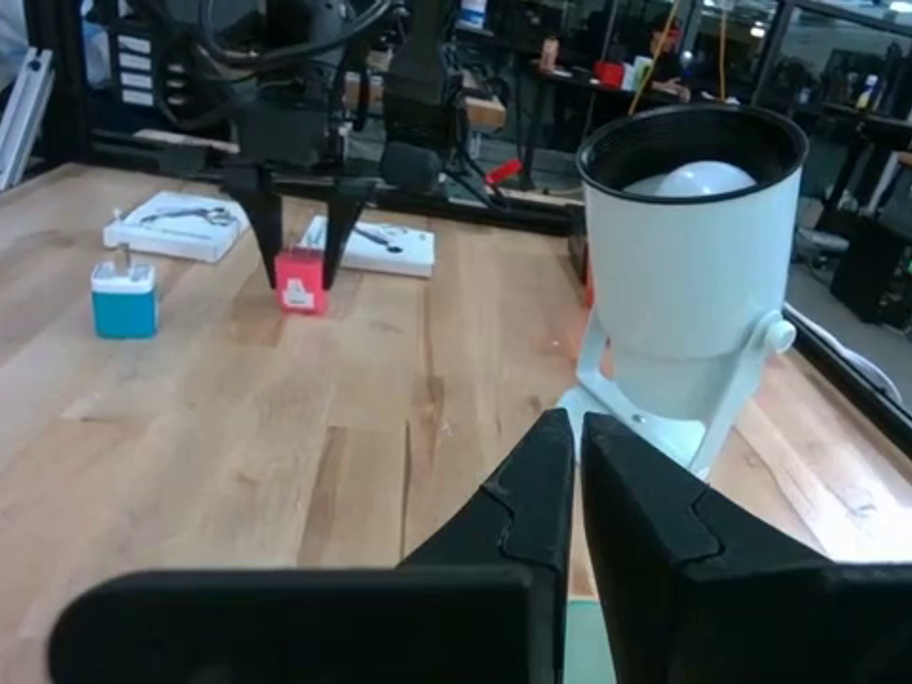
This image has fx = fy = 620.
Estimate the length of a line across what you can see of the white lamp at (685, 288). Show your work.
True size ≈ 9.5 cm
Edges: (595, 282), (783, 296)
Size in pixels = sqrt((783 - 595)^2 + (296 - 282)^2) = 189 px
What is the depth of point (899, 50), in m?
3.54
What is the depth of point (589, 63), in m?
3.67
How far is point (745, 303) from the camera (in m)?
0.30
